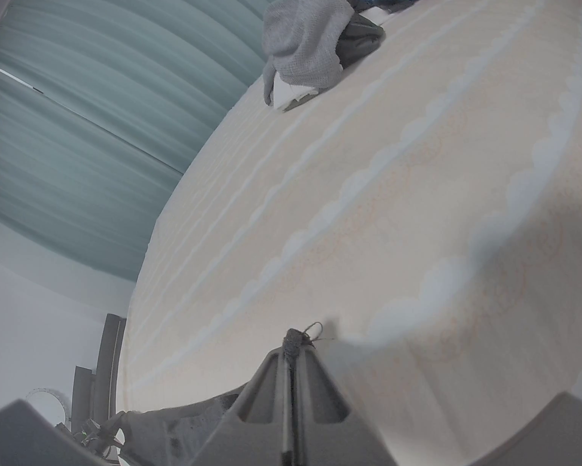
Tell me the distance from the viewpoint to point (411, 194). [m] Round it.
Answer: 0.10 metres.
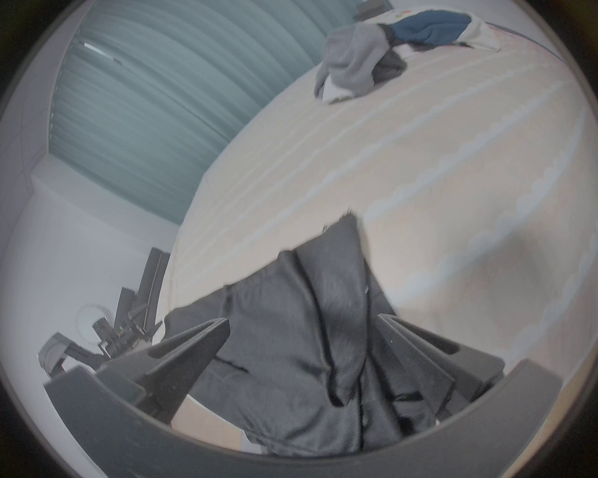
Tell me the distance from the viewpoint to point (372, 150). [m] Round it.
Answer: 0.17 metres.
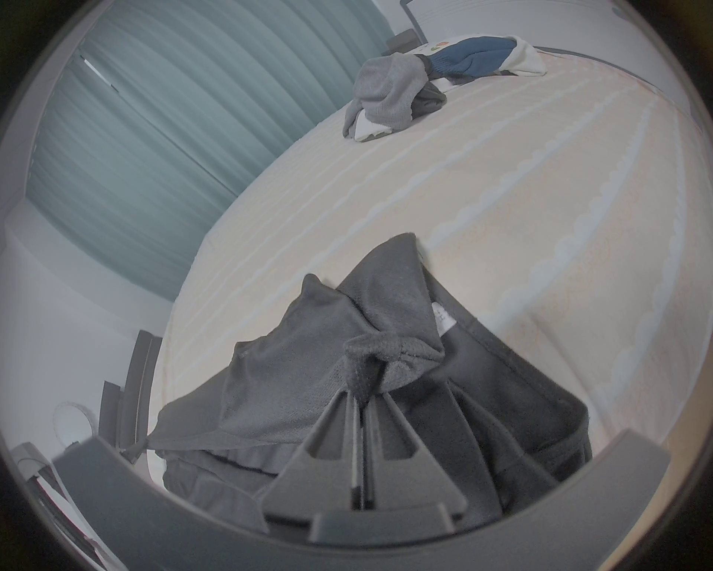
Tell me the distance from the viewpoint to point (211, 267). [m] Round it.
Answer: 0.56 metres.
